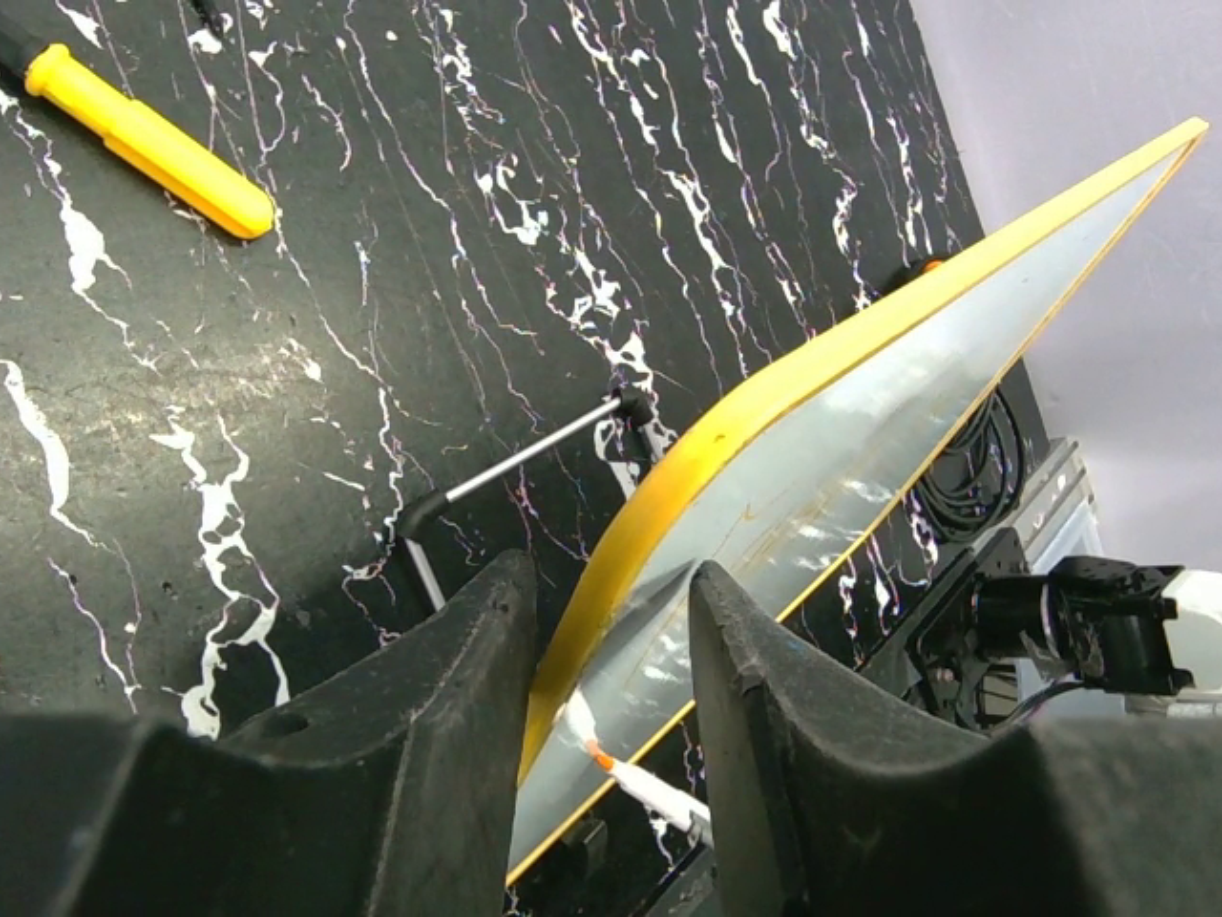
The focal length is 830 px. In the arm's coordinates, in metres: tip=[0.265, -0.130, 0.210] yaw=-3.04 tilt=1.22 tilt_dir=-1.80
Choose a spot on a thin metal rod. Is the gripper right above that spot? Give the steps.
Thin metal rod: at (587, 419)
Where the gripper would land: (240, 604)
Error right in the picture ≈ 0.156 m
Error up in the picture ≈ 0.097 m
Picture right, in the arm's axes = (cos(yaw), sin(yaw)) = (cos(-3.04), sin(-3.04)) = (-0.995, -0.101)
Picture up, in the arm's axes = (-sin(yaw), cos(yaw)) = (0.101, -0.995)
Move = error right × picture right + error up × picture up = 0.156 × (-0.995, -0.101) + 0.097 × (0.101, -0.995) = (-0.145, -0.112) m
New position = tip + move = (0.265, -0.130) + (-0.145, -0.112) = (0.120, -0.242) m
Length of the move = √((-0.145)² + (-0.112)²) = 0.183 m
Lined up (within 0.02 m)? 0.183 ≥ 0.02, so no
